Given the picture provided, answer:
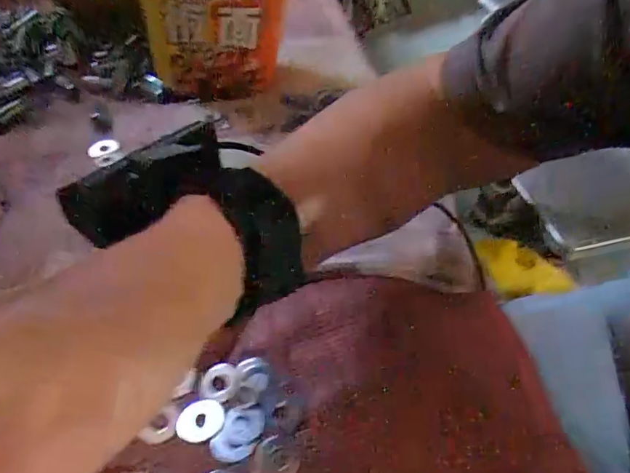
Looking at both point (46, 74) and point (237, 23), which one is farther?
point (46, 74)

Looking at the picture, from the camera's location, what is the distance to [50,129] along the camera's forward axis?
41.5cm

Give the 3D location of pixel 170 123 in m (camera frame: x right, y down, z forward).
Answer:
(-0.126, -0.098, 0.420)

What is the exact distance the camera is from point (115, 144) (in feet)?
1.278

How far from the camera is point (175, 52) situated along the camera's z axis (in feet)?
1.373

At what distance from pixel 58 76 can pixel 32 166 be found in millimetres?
162

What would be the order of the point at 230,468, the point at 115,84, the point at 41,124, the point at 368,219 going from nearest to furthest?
the point at 230,468 < the point at 368,219 < the point at 41,124 < the point at 115,84

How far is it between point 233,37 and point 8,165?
0.209 meters

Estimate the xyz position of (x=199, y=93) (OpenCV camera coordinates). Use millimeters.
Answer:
(-107, -132, 445)

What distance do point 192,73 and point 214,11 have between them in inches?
2.56

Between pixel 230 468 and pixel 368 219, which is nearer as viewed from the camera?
pixel 230 468

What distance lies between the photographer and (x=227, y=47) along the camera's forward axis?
40.7 centimetres

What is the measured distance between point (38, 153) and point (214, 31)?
0.571 feet

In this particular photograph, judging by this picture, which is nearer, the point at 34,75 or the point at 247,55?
the point at 247,55

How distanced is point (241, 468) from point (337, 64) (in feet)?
1.277

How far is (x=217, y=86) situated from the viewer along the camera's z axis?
437mm

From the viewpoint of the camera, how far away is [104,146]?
38.5cm

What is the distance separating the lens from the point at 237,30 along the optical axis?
39.6 cm

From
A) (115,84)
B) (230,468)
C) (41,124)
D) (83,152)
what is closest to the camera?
(230,468)

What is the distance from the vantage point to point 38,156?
1.273 feet

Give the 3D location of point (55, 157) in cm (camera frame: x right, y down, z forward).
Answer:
(-20.7, -6.3, 38.2)

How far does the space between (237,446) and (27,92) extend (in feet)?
1.355

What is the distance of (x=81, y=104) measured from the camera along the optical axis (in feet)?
1.456
